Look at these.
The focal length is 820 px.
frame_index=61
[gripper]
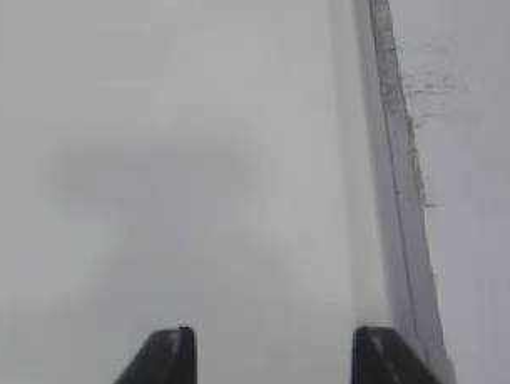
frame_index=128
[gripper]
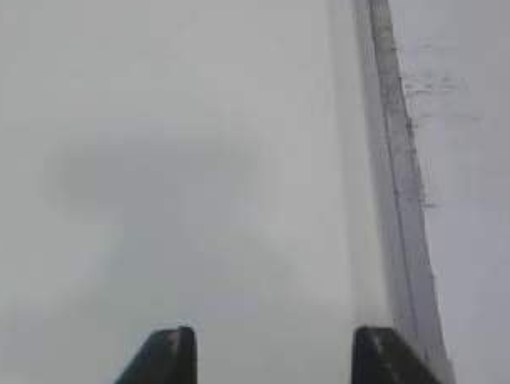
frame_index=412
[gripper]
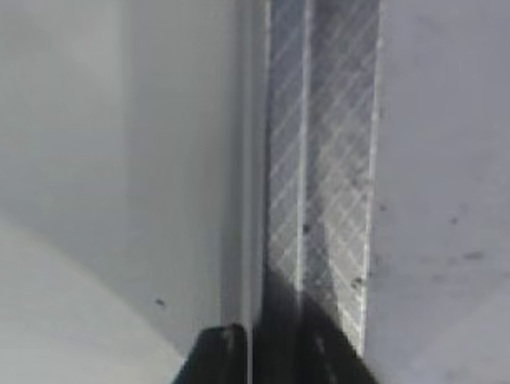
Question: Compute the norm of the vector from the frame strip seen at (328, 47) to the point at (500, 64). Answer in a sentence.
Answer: The real-world distance between the frame strip seen at (328, 47) and the point at (500, 64) is approximately 2.4 cm.

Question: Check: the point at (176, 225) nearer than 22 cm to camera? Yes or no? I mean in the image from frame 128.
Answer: no

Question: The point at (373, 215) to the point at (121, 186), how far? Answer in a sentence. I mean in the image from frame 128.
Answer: The point at (373, 215) and the point at (121, 186) are 11.9 cm apart.

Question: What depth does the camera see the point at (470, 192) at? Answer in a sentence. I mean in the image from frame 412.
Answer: The range from the camera to the point at (470, 192) is 11.7 cm.

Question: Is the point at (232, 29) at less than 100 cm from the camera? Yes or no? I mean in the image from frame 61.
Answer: yes

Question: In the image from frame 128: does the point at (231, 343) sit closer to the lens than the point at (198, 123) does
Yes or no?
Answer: yes

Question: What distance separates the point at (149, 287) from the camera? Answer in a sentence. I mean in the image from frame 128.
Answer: Along the camera's viewing axis, the point at (149, 287) is 35.5 cm out.

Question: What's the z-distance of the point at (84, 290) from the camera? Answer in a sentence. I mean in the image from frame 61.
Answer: The range from the camera to the point at (84, 290) is 35.8 cm.

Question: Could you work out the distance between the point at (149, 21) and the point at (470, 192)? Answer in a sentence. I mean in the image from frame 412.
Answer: The actual distance between the point at (149, 21) and the point at (470, 192) is close to 5.1 cm.

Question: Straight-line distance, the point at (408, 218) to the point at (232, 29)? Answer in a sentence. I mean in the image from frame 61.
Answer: The straight-line distance between the point at (408, 218) and the point at (232, 29) is 15.6 cm.

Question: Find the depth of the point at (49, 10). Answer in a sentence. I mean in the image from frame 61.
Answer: Looking through the camera, the point at (49, 10) is about 46.9 cm away.

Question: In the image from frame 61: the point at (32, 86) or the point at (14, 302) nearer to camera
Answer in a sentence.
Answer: Depth-wise, of the point at (32, 86) and the point at (14, 302), the nearer is the point at (14, 302).

